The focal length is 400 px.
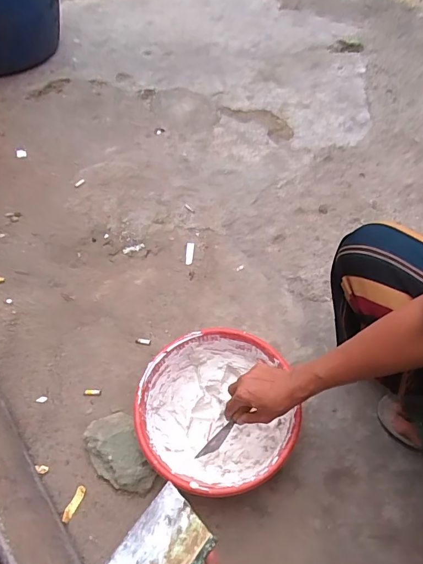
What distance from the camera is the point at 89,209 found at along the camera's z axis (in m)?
1.025

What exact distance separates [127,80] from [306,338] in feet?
3.522

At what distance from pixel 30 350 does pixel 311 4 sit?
5.574ft

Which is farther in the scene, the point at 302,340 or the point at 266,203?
the point at 266,203

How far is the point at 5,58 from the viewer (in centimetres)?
140.9

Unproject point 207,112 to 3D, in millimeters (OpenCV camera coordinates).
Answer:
(-8, -513, 1249)

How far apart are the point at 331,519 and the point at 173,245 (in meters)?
0.640

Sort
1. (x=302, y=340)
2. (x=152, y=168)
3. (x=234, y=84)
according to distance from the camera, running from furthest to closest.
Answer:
(x=234, y=84) > (x=152, y=168) > (x=302, y=340)

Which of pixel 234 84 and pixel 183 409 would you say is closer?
pixel 183 409

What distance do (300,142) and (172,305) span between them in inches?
25.27

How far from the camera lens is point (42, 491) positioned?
607 millimetres

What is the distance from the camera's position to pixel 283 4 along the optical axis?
1683 mm

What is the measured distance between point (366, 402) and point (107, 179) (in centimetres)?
82.8

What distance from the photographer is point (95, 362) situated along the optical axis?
2.541 ft

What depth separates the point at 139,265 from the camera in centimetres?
91.3

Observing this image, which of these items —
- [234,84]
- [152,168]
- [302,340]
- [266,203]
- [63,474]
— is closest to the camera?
[63,474]

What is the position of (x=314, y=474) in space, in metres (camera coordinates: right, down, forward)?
(0.173, 0.324, 0.636)

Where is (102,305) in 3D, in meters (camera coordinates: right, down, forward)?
(-0.229, 0.052, 0.849)

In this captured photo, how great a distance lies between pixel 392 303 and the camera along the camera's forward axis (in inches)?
20.00

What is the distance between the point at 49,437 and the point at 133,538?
352 millimetres

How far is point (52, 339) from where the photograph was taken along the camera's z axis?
0.808 m

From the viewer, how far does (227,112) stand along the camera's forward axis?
4.112ft
